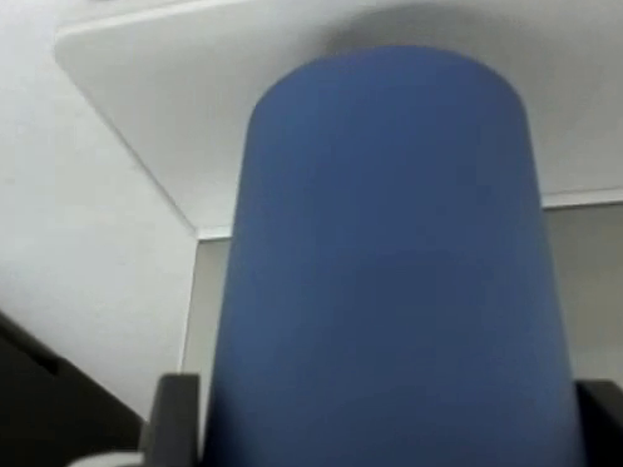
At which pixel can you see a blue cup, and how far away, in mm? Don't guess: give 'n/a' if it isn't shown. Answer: [397, 292], 149 millimeters
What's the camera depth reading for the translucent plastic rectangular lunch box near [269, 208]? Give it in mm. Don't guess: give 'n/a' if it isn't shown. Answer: n/a
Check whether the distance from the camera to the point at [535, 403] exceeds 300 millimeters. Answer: no
